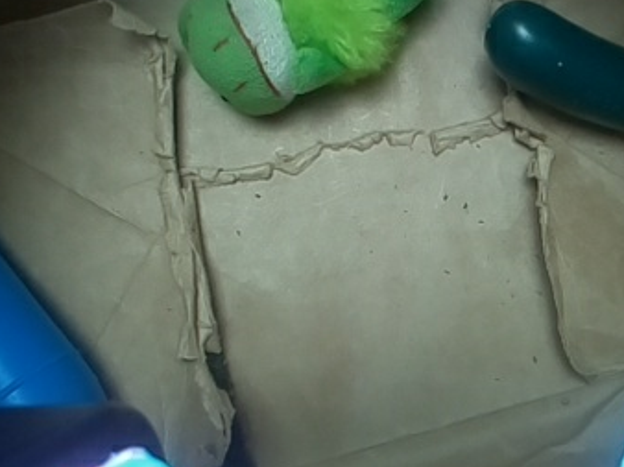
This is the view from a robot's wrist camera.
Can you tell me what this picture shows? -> A bright green plush toy and a smooth, dark teal rounded object sit near the top of a worn, brownish cardboard-like surface, with blue and dark parts at the lower left edge.
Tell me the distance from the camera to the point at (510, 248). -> About 18 cm.
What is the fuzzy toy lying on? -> The fuzzy toy is lying on a tan, cardboard-like surface with torn, ragged seams.
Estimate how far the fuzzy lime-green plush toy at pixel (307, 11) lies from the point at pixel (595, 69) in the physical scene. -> About 8 cm.
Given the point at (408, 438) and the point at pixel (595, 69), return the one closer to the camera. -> The point at pixel (595, 69).
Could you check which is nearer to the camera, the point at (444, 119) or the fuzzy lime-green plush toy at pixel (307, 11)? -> The fuzzy lime-green plush toy at pixel (307, 11).
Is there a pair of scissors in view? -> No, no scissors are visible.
